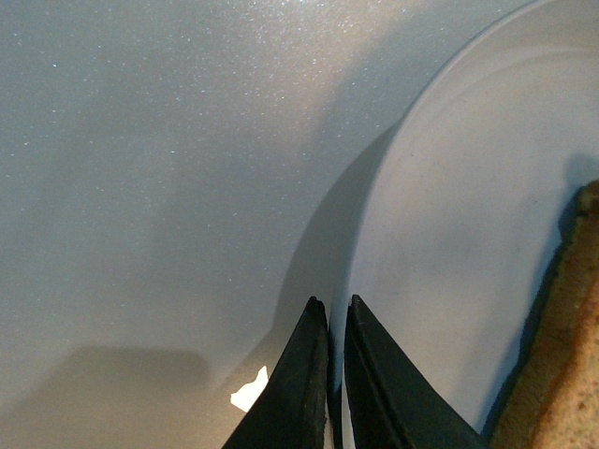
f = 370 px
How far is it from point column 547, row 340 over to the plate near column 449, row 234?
roughly 4.7cm

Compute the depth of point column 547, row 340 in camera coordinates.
roughly 11.7cm

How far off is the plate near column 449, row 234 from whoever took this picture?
roughly 11.3cm

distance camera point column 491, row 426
roughly 12.0cm

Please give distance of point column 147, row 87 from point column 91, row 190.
roughly 3.1cm

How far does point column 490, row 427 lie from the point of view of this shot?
roughly 12.0cm

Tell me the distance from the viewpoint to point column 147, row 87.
roughly 10.0cm

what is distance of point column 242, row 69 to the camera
roughly 10.4cm

